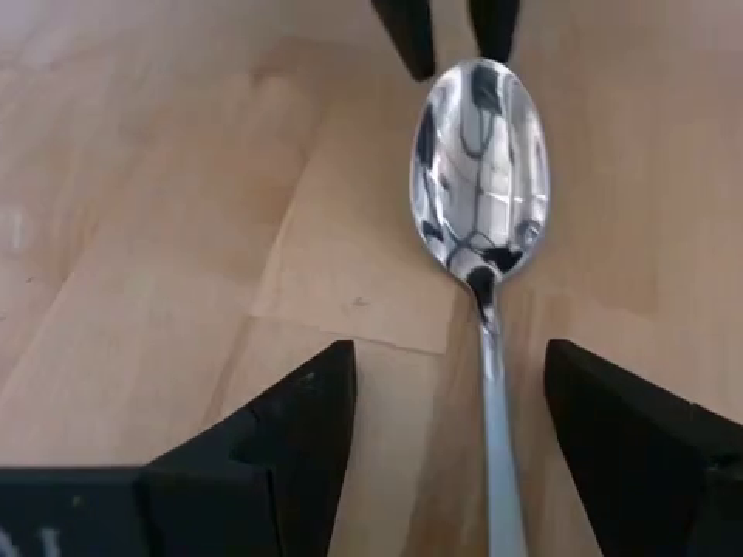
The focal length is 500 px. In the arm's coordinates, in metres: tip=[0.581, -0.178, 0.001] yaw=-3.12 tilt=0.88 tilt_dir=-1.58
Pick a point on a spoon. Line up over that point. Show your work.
Spoon: at (480, 187)
Spot straight below the gripper: (446, 370)
Offset right in the picture: about 0.007 m
Offset up in the picture: about 0.034 m
Picture right, in the arm's axes = (cos(yaw), sin(yaw)) = (cos(-3.12), sin(-3.12)) = (-1.000, -0.022)
Picture up, in the arm's axes = (-sin(yaw), cos(yaw)) = (0.022, -1.000)
Move = offset right * picture right + offset up * picture up = 0.007 * (-1.000, -0.022) + 0.034 * (0.022, -1.000) = (-0.006, -0.034) m
Target = tip + move = (0.581, -0.178) + (-0.006, -0.034) = (0.575, -0.212) m
Distance to move = sqrt((-0.006)^2 + (-0.034)^2) = 0.035 m
Lined up already (within 0.02 m)? 0.035 >= 0.02, so no
